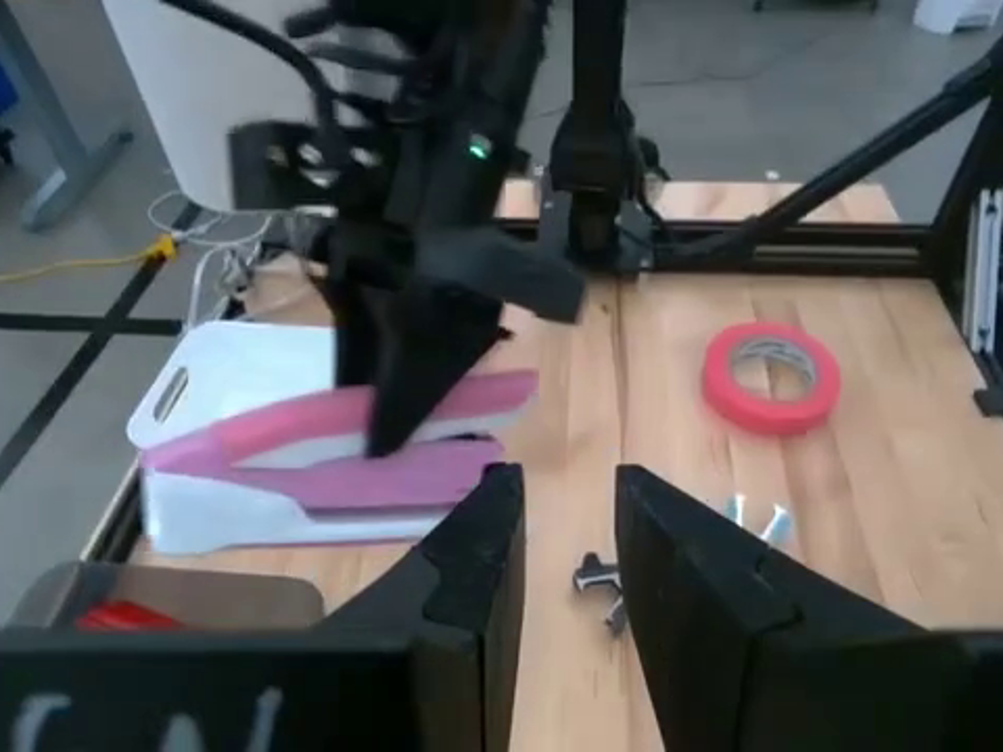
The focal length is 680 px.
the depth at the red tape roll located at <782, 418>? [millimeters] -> 571 mm.
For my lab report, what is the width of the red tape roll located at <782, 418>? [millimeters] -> 118 mm.
